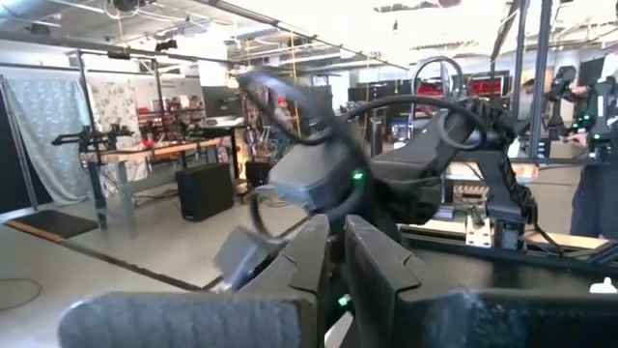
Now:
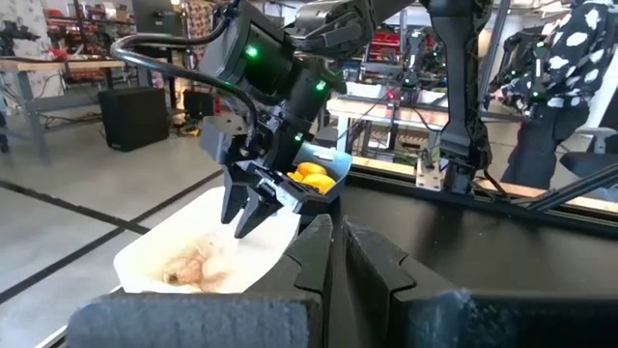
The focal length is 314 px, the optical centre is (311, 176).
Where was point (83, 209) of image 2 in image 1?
[163, 277]
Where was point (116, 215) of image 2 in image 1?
[191, 281]
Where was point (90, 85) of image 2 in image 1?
[167, 164]
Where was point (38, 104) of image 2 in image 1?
[131, 187]
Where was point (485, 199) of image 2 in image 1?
[539, 253]
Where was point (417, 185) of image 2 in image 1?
[467, 242]
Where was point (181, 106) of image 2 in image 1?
[243, 176]
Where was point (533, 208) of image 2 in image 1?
[593, 260]
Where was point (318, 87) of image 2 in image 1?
[356, 176]
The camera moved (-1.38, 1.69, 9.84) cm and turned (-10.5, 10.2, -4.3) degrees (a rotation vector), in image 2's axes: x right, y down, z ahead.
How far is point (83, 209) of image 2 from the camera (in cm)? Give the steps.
Match in image 1: (163, 277)
Lens distortion: small
Corrected for the turn = (163, 277) rotated by (10.5, -10.2, 4.3) degrees = (90, 210)
Disparity in x = 90 - 83 = 7 px, too small to triangulate
Depth ≈ 204.4 cm
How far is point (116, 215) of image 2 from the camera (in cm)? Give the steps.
Match in image 1: (191, 281)
Lens distortion: small
Corrected for the turn = (191, 281) rotated by (10.5, -10.2, 4.3) degrees = (122, 215)
Disparity in x = 122 - 116 = 6 px, too small to triangulate
Depth ≈ 201.2 cm
